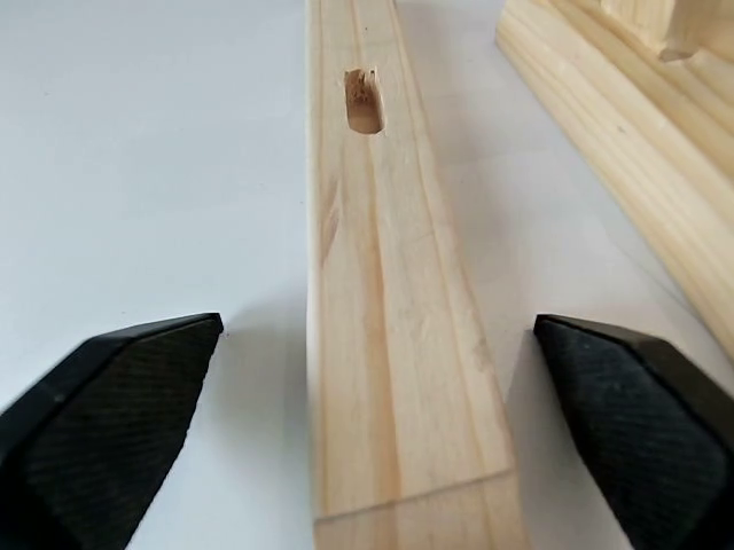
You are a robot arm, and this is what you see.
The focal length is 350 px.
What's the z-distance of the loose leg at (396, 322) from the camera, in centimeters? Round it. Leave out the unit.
8
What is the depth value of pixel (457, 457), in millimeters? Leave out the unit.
64
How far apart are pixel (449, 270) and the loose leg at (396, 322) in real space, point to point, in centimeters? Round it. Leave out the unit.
2
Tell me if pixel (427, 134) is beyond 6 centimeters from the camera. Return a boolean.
true
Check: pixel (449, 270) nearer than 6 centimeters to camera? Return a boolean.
false
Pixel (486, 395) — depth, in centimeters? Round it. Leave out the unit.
7
